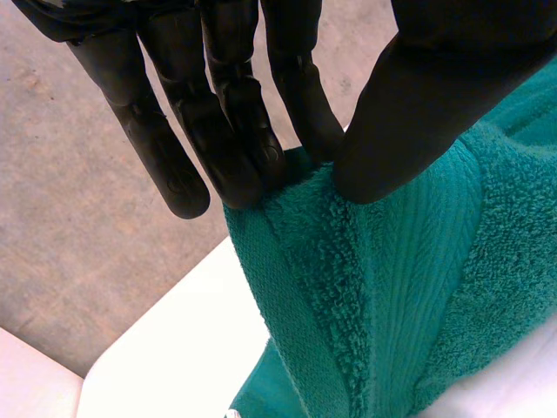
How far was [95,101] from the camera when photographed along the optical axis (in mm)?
561

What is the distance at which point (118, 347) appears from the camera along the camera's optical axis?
61.6 centimetres

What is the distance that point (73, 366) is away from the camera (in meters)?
0.63

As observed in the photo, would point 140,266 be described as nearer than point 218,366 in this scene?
No

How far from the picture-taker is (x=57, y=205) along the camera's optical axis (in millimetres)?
568

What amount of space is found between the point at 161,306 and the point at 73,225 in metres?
0.21

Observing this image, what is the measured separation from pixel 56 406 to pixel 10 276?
0.22 meters

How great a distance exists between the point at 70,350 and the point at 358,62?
31.85 inches

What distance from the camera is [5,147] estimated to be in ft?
1.73

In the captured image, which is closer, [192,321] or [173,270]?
[192,321]

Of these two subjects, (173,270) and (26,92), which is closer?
(26,92)

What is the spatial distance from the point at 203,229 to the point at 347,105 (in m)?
0.41

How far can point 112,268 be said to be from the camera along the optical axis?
62.3 cm

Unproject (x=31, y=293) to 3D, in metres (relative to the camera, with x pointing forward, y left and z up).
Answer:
(0.579, 0.424, -0.140)

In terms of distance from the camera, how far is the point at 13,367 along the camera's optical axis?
52.3cm

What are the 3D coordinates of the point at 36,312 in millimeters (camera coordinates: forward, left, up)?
(588, 421, -174)

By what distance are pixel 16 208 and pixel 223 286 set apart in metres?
0.36

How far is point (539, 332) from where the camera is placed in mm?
228

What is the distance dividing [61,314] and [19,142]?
30.2 cm

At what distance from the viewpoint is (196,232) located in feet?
2.20

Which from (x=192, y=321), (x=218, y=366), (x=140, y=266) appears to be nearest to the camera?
(x=218, y=366)

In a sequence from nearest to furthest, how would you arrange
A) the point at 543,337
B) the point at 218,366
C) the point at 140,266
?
the point at 543,337
the point at 218,366
the point at 140,266

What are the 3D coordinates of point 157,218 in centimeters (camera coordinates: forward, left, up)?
(63.7, 22.8, -1.2)
